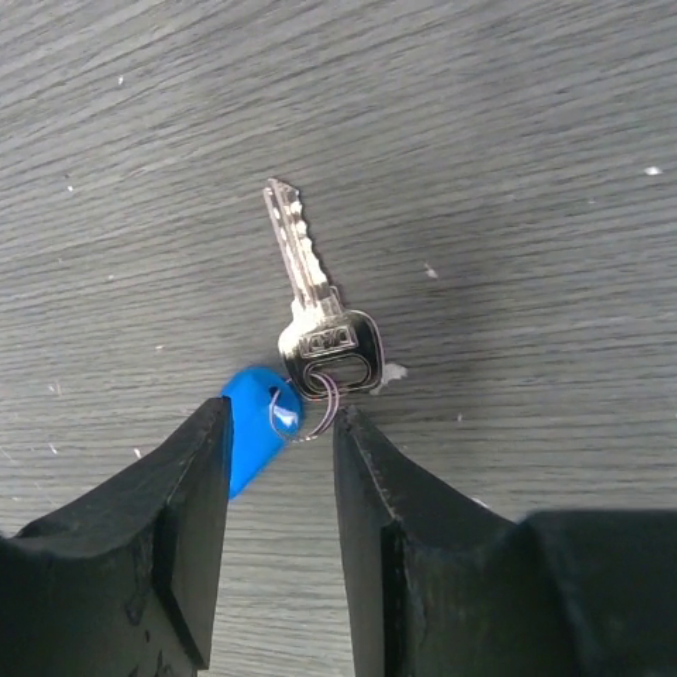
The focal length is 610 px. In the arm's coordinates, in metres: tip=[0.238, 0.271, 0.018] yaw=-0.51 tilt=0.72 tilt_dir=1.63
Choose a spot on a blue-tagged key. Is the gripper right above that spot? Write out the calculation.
Blue-tagged key: at (257, 381)
Where the gripper would land: (280, 419)
Gap right in the picture ≈ -0.006 m
Gap up in the picture ≈ 0.009 m
Picture right, in the arm's axes = (cos(yaw), sin(yaw)) = (cos(-0.51), sin(-0.51)) = (0.873, -0.488)
Picture up, in the arm's axes = (-sin(yaw), cos(yaw)) = (0.488, 0.873)
Move = gap right × picture right + gap up × picture up = -0.006 × (0.873, -0.488) + 0.009 × (0.488, 0.873) = (-0.001, 0.011) m
Goal = tip + move = (0.238, 0.271) + (-0.001, 0.011) = (0.237, 0.282) m
Distance to move = √((-0.001)² + 0.011²) = 0.011 m
Lined up (within 0.02 m)? 0.011 < 0.02, so yes
